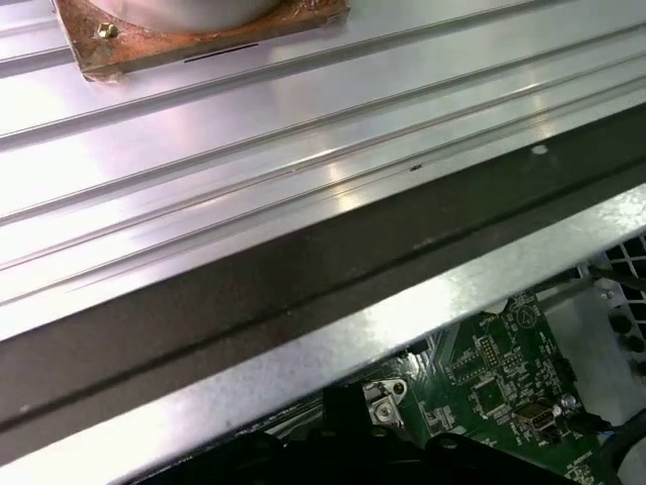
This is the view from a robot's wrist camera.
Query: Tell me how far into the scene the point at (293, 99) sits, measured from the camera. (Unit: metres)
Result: It's 0.236 metres away.
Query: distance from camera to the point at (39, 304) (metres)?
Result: Estimated at 0.186 metres.
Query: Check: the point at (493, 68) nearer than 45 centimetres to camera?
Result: yes
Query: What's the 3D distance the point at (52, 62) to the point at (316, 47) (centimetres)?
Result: Somewhere around 14.5 centimetres.
